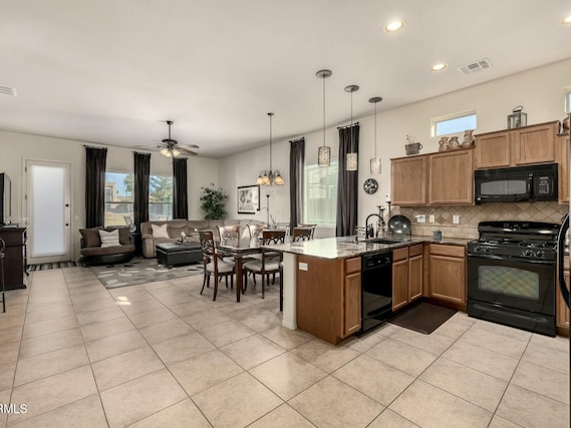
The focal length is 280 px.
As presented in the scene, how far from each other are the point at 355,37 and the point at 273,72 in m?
1.14

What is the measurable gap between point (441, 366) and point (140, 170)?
27.0 feet

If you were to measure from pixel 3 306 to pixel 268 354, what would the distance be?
3663 millimetres

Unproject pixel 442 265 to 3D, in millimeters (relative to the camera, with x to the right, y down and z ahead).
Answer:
(2078, 682, 3833)

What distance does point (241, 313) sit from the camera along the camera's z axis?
11.8ft

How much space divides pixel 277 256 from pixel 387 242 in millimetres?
1731

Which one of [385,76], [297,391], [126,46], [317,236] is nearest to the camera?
[297,391]

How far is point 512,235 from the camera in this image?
3.45 meters

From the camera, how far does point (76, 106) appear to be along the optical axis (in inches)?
187

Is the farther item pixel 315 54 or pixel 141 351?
pixel 315 54

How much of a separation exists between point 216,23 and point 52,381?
3372mm

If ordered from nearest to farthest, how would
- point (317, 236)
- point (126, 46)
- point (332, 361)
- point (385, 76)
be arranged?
1. point (332, 361)
2. point (126, 46)
3. point (385, 76)
4. point (317, 236)

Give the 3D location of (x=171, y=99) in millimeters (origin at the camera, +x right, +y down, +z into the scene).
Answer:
(-1856, -1849, 4518)

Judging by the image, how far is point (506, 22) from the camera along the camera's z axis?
271 centimetres

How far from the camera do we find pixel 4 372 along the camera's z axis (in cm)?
226

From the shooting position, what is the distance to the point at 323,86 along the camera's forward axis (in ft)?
13.4

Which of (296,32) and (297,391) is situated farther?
(296,32)

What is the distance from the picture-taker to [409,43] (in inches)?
120

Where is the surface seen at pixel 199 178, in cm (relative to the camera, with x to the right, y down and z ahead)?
(-290, -117, 939)

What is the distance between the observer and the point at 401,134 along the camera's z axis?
489 centimetres

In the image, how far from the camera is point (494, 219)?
3927mm

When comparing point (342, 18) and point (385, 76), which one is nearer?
point (342, 18)

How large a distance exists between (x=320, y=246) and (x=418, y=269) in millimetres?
1488
